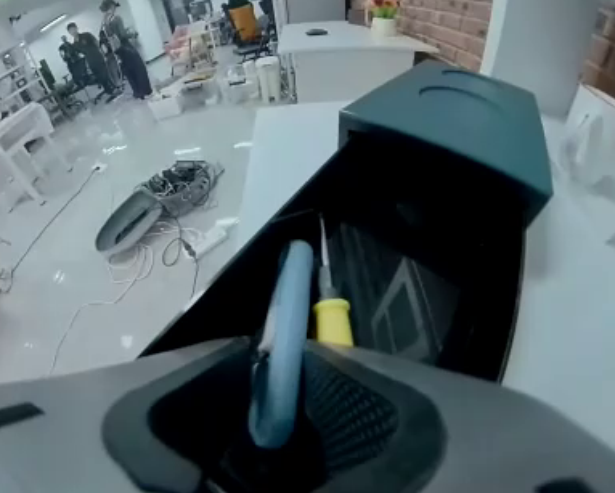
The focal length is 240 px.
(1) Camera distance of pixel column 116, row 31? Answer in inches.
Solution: 86.2 in
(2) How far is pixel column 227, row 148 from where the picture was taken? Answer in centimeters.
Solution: 169.0 cm
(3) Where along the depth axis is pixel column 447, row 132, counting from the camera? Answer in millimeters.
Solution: 145 mm
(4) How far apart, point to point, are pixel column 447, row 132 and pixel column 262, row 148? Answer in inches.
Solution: 7.6 in
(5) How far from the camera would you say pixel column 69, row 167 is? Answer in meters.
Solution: 1.728 m
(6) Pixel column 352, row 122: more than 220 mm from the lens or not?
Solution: no
